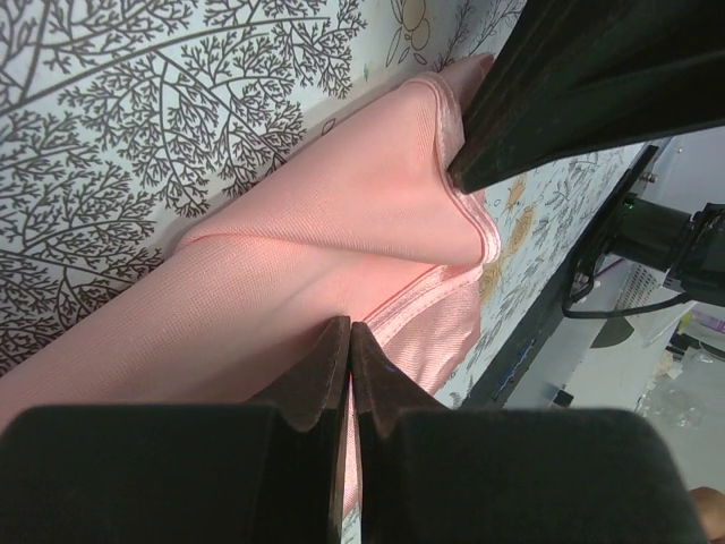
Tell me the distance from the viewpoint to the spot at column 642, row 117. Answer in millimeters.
Approx. 117 mm
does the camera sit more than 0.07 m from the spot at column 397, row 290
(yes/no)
Yes
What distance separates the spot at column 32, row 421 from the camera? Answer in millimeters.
Approx. 33 mm
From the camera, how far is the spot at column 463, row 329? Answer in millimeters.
Approx. 211 mm
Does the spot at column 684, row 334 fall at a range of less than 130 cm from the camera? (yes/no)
No
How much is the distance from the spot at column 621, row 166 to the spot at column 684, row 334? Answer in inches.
Approx. 113.7 in
